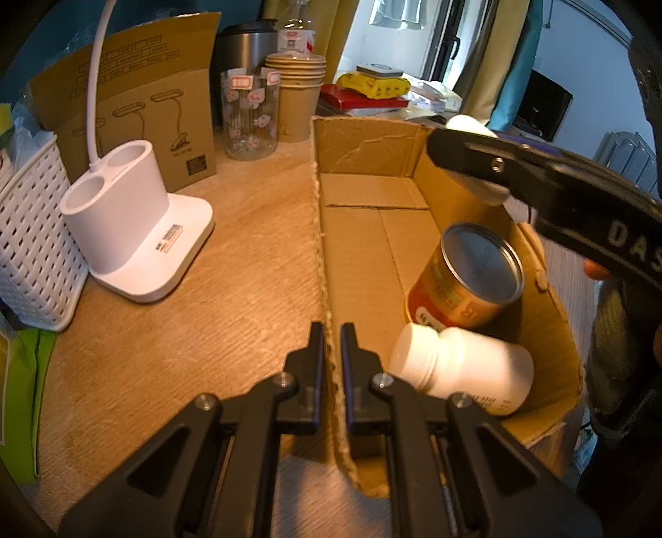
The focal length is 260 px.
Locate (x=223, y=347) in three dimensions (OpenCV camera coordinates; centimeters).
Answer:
(-6.3, 4.8, 13.7)

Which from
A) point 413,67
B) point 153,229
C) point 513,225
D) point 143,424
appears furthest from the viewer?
point 413,67

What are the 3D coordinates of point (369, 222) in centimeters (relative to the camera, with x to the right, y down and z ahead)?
(3.4, -3.8, 21.3)

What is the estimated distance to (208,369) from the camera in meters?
0.126

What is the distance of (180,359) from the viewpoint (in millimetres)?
126

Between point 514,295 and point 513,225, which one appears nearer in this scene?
point 514,295

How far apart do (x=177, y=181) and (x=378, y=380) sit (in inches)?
9.84

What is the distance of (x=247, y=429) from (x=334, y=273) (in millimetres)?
132

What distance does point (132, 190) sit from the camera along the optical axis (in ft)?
0.434

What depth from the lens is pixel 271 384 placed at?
0.245 feet

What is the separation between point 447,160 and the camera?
0.091 meters

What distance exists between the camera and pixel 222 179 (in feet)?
0.779

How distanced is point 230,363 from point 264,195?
6.14 inches

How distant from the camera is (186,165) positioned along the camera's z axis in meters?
0.208

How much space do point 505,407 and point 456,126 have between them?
14.8 centimetres

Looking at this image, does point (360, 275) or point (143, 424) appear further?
point (360, 275)

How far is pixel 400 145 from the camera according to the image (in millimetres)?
230

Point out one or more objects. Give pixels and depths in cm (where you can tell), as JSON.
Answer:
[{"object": "white basket", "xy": [29, 253]}, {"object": "orange tin can", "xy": [468, 277], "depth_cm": 10.9}, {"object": "white pill bottle", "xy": [459, 368], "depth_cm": 9.6}, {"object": "brown carton", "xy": [133, 99]}, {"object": "open cardboard box", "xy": [364, 137], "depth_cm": 22.3}, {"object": "glass jar", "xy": [248, 116]}]
